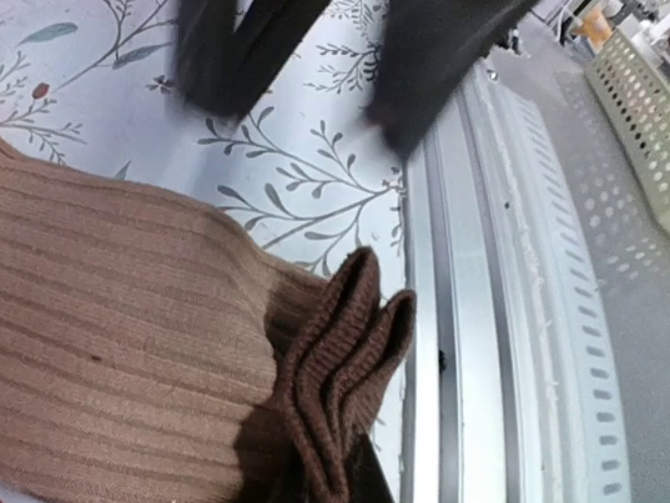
farther target (the spot at pixel (145,121), the metal rail @ (483,315))	The metal rail @ (483,315)
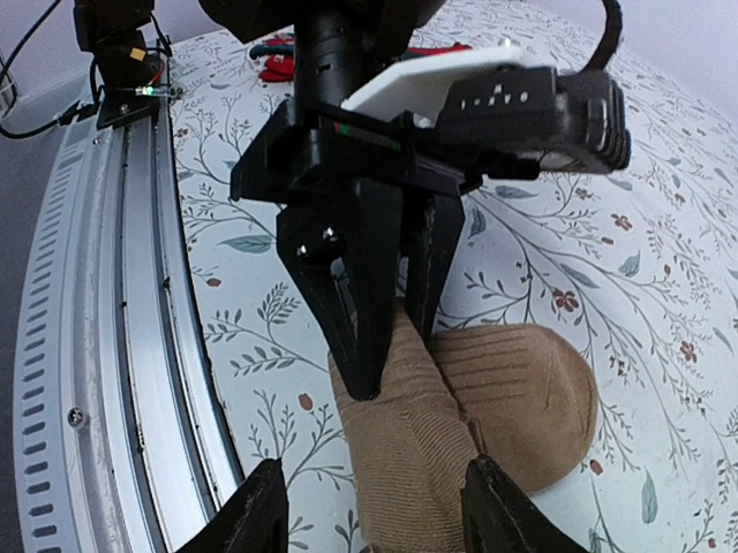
farther target (the socks @ (519,392), the spot at pixel (223,263))	The spot at pixel (223,263)
